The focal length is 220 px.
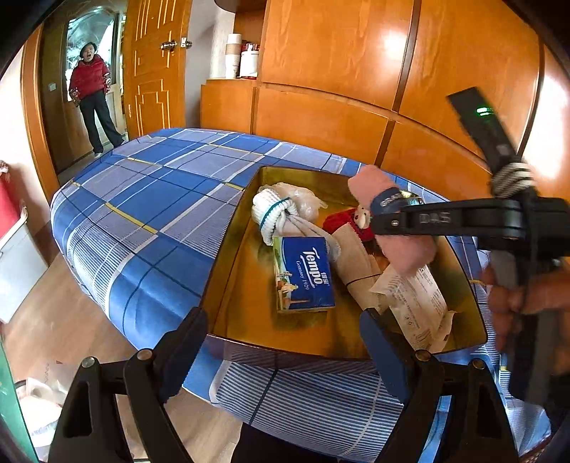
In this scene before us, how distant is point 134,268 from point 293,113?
0.54 metres

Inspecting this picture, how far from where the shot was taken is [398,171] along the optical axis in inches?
19.74

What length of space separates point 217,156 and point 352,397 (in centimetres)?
50.1

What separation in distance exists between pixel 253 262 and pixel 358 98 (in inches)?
18.96

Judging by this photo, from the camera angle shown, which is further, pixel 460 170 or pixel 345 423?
pixel 460 170

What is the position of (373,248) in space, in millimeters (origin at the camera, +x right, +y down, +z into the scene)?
(122, 0, 280)

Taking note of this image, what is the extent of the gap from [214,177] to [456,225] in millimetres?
385

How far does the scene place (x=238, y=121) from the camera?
609 mm

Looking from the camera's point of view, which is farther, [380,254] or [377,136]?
[377,136]

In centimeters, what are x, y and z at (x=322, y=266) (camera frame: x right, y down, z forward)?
(3.7, 1.7, 20.4)

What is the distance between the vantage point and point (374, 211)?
19.2 centimetres

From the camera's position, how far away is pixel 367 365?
13.6 cm

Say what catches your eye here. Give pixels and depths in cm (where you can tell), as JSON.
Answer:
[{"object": "red jacket", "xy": [89, 78]}, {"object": "beige folded cloth", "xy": [360, 264], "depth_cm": 21.9}, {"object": "white printed packet", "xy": [417, 299], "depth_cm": 18.6}]

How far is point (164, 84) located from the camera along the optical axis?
797 mm

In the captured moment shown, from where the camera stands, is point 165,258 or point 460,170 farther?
point 460,170

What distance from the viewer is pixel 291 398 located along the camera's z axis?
149 millimetres

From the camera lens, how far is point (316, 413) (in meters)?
0.14

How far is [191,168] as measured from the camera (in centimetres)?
40.0
